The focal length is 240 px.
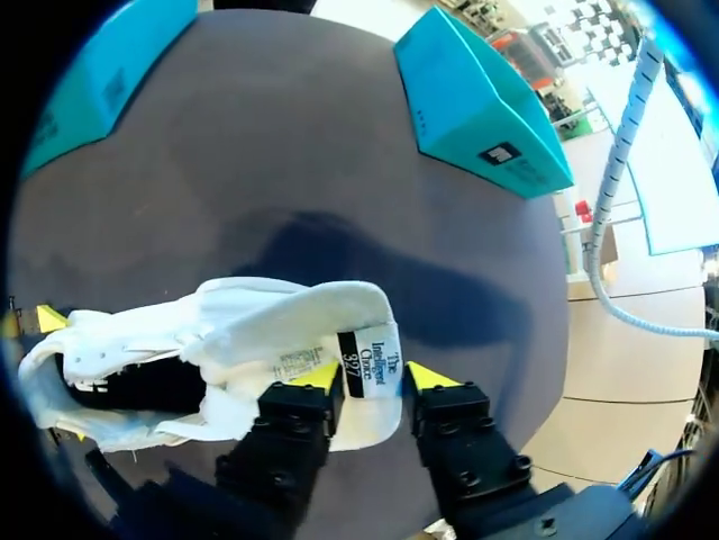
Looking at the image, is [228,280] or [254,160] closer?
[228,280]

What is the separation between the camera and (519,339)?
0.386 m

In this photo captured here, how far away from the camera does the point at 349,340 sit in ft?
0.398

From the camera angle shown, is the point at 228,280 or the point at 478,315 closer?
the point at 228,280

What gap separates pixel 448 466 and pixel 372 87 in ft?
1.300

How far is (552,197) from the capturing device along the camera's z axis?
2.039 feet

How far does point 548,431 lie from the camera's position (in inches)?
51.93

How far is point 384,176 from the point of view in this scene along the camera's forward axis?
0.844 ft

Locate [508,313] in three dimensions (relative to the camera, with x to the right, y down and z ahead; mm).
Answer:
(234, 65, 366)

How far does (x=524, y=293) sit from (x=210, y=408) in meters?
0.512

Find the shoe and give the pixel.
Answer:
(145,384)

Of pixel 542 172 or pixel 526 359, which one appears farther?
pixel 526 359

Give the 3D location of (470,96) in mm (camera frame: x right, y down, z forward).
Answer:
(111, -211, 201)

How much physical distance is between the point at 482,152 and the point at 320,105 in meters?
0.230

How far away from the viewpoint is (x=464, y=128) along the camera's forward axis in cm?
23.4

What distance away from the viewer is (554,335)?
0.508 meters

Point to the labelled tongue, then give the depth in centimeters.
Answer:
(366, 348), 11.9 centimeters

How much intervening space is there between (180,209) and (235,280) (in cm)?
8.6

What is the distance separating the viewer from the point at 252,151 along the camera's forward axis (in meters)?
0.183
